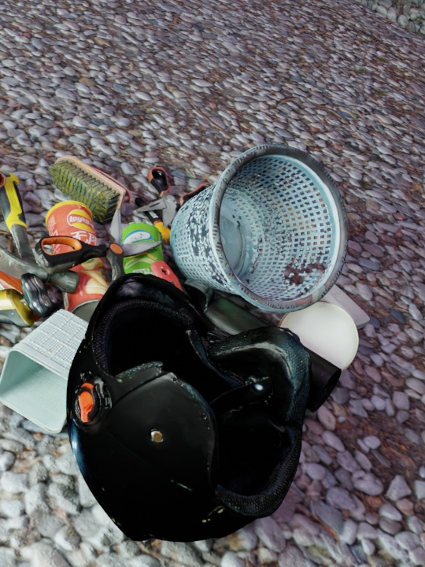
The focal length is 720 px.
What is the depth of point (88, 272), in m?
0.980
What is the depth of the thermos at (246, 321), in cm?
97.7
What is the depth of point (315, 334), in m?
1.002
